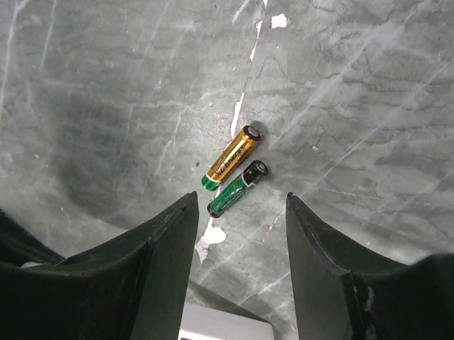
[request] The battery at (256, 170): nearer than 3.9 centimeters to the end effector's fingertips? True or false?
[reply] true
